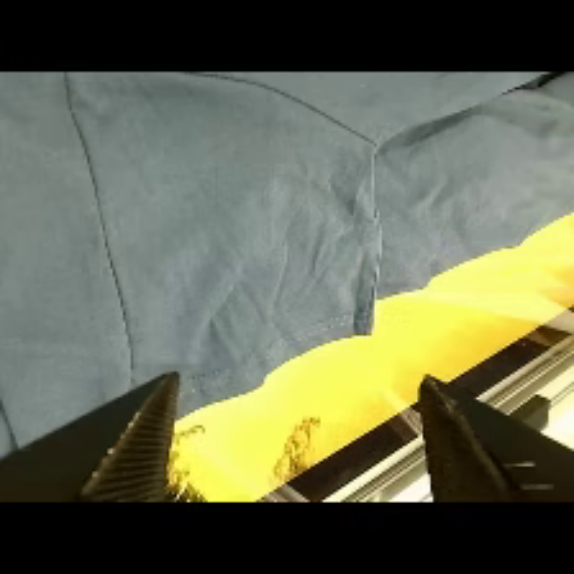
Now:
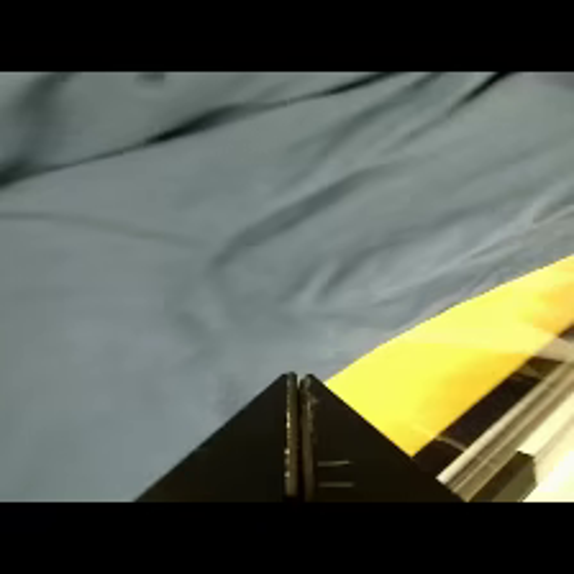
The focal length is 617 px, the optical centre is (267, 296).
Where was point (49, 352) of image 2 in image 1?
[264, 204]
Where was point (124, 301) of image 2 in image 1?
[318, 175]
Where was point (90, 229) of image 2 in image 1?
[308, 111]
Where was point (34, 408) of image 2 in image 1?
[247, 247]
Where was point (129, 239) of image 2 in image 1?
[331, 126]
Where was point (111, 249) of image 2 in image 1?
[318, 131]
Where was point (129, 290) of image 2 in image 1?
[323, 168]
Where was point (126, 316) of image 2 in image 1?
[318, 189]
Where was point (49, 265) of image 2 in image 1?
[277, 133]
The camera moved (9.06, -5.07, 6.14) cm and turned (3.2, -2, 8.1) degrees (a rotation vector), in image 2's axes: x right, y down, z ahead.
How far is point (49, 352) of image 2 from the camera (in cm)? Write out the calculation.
Same point in image 1: (264, 204)
Lens distortion: small
Without the rotation = (264, 204) rotated by (-3.2, 2, -8.1) degrees = (275, 239)
Disparity in x = 275 - 49 = 226 px
Pixels from centre = 275 - 267 = 8 px
Depth = (focal length × move right - pixels from centre × move ahead) / disparity = (617 × 9.06 - 8 × 6.14) / 226 = (5590.02 - 49.12) / 226 = 5540.9 / 226 = 24.5 cm
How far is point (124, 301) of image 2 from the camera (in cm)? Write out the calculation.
Same point in image 1: (318, 175)
Lens distortion: small
Without the rotation = (318, 175) rotated by (-3.2, 2, -8.1) degrees = (324, 203)
Disparity in x = 324 - 124 = 200 px
Pixels from centre = 324 - 267 = 57 px
Depth = (focal length × move right - pixels from centre × move ahead) / disparity = (617 × 9.06 - 57 × 6.14) / 200 = (5590.02 - 349.98) / 200 = 5240.04 / 200 = 26.2 cm
